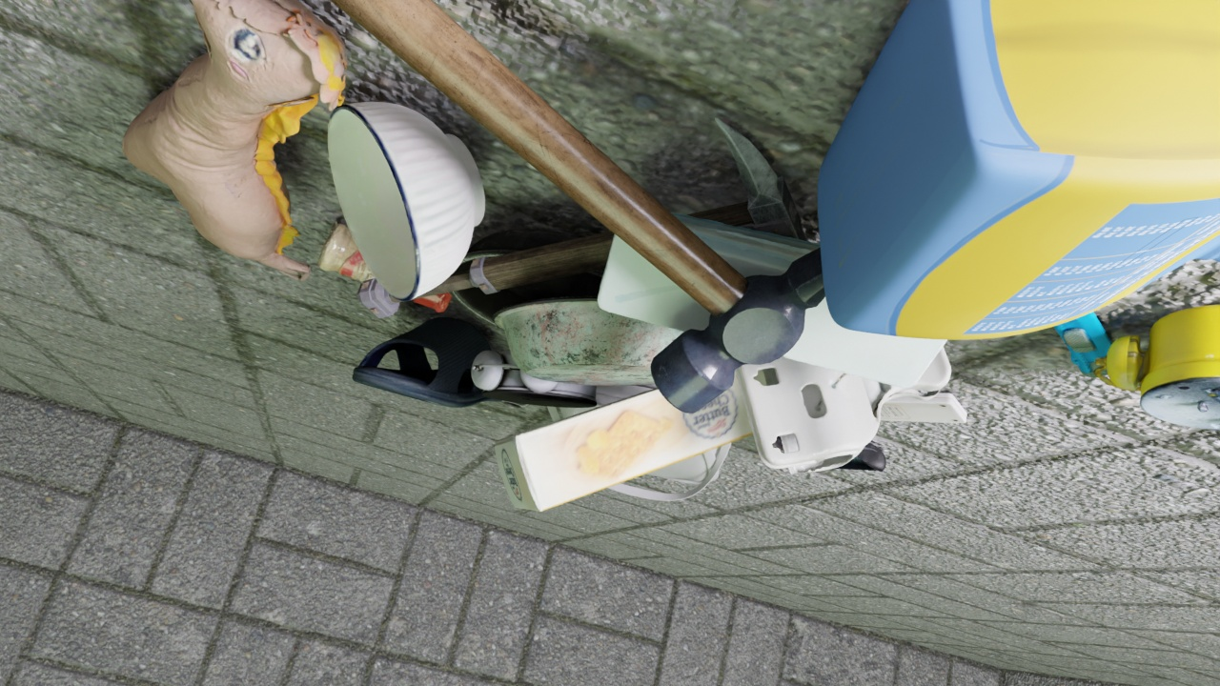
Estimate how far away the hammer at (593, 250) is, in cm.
56.3
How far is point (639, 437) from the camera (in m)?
0.65
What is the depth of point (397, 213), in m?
0.50
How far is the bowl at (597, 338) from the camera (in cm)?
60.9
